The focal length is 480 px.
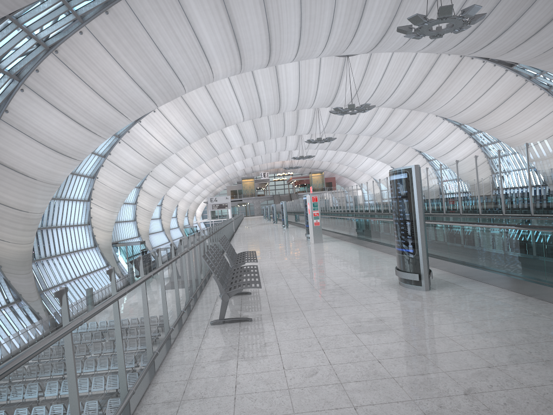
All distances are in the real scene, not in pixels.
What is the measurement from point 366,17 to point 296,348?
90.1ft

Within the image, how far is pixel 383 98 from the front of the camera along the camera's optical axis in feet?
161

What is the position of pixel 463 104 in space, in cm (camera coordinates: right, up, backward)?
(1888, 1043, -4831)

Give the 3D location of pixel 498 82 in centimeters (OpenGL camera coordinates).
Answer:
(2083, 1172, -4488)

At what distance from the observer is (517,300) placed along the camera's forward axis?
19.7 feet

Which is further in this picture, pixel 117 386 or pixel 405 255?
pixel 405 255

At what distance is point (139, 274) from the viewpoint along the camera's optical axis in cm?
458

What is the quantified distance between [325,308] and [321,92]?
4247 cm

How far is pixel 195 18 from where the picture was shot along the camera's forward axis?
2552 cm

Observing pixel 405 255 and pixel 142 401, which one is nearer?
pixel 142 401

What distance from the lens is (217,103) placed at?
146 feet

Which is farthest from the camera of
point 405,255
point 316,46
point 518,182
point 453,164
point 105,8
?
point 316,46

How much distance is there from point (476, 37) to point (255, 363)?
32.6 m

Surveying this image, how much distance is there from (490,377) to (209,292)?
229 inches

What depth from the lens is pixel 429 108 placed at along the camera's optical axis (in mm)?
50948

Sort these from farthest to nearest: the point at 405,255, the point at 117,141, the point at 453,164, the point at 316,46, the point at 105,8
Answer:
the point at 117,141, the point at 316,46, the point at 105,8, the point at 453,164, the point at 405,255

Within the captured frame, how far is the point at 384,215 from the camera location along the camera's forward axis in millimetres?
17254

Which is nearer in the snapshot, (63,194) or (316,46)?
(316,46)

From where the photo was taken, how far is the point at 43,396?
235 centimetres

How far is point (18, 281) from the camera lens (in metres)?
29.5

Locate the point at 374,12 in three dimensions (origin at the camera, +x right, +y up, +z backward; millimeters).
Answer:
(5761, 11474, -28148)

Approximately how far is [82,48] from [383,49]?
20.2m

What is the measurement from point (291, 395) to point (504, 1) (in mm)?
30637
